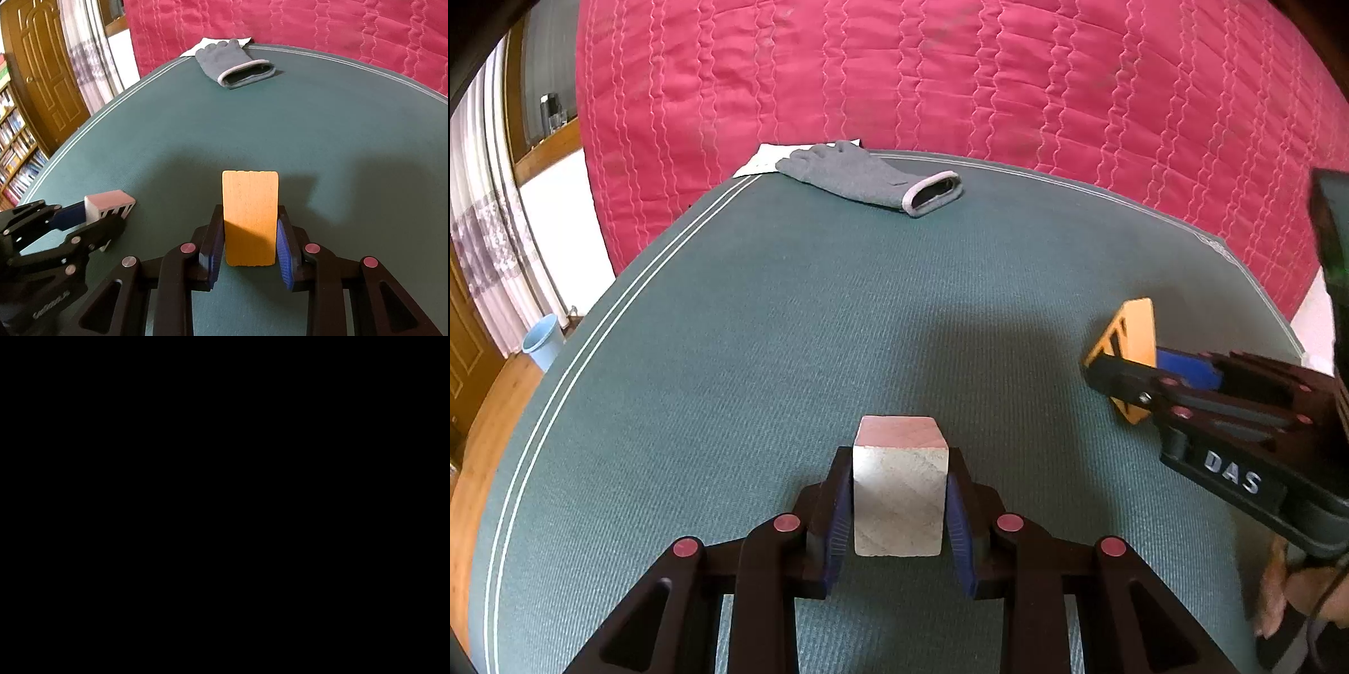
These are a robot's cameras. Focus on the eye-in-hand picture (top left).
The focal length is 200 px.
- how wide would u say the orange wedge block at (249, 217) is
Give it in centimeters. Leave out the unit.
= 2.9
- Estimate the camera's range to the cube at (109, 204). Give it in centimeters. Leave out the unit.
= 12.9
